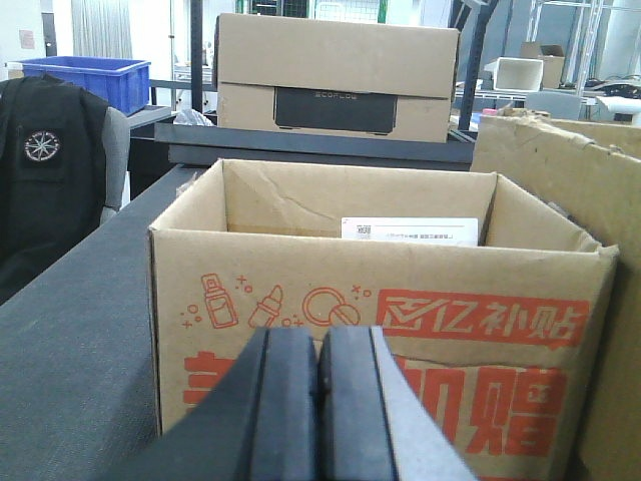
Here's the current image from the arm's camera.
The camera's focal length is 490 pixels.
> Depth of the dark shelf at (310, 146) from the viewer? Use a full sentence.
In this image, the depth of the dark shelf at (310, 146) is roughly 95.5 centimetres.
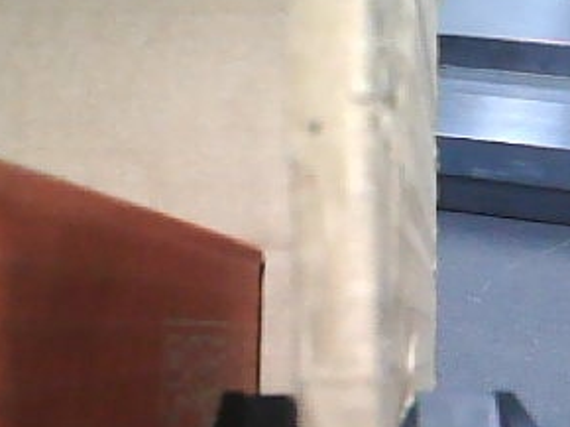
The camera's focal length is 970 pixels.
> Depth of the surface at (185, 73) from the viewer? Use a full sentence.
In this image, the depth of the surface at (185, 73) is roughly 28.8 centimetres.
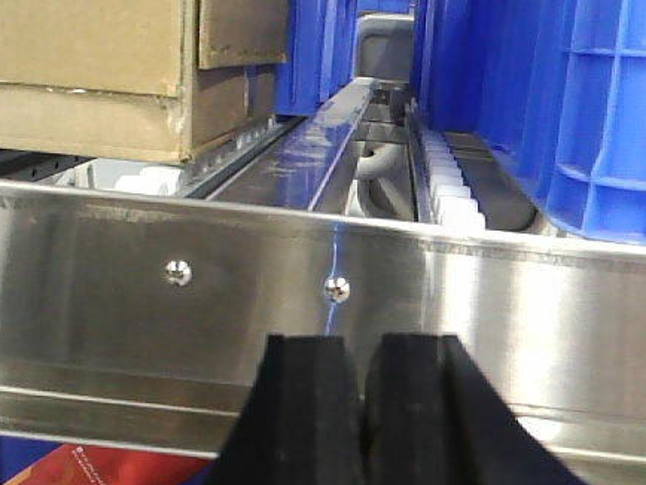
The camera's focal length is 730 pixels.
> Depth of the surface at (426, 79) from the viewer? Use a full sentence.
In this image, the depth of the surface at (426, 79) is roughly 80.6 centimetres.
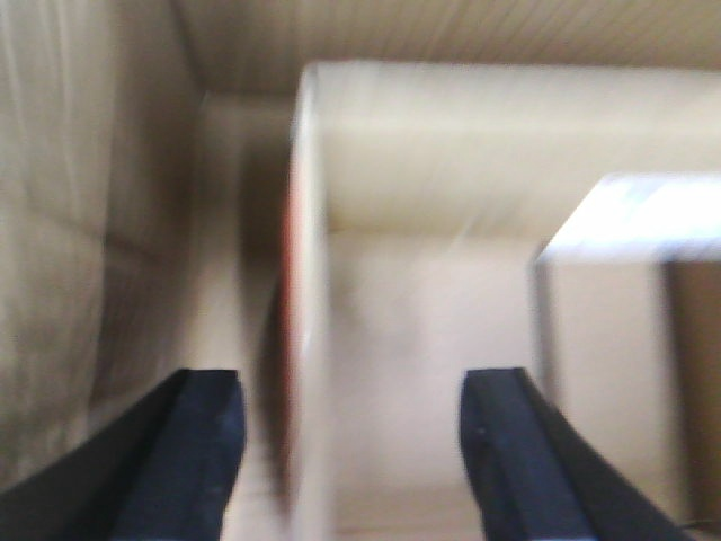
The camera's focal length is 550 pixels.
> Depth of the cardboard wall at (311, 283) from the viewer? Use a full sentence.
In this image, the depth of the cardboard wall at (311, 283) is roughly 15.4 centimetres.
